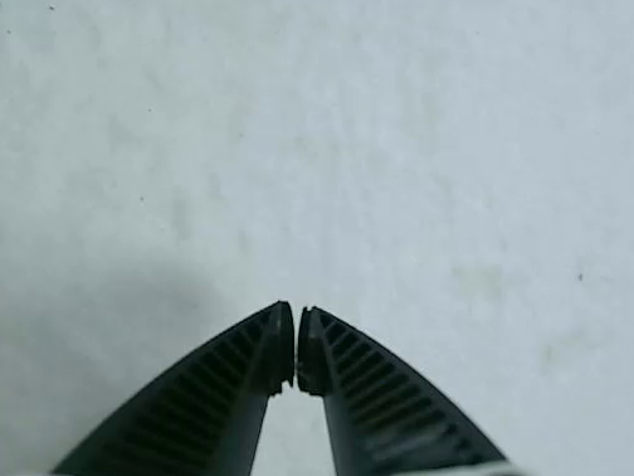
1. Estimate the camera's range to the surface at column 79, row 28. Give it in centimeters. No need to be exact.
17 centimeters
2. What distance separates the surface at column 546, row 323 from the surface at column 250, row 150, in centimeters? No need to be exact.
13 centimeters
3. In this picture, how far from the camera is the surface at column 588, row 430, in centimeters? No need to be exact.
22 centimeters
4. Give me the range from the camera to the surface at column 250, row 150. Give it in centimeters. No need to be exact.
18 centimeters
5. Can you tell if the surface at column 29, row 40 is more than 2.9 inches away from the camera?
yep
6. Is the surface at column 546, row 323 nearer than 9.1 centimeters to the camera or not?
nope
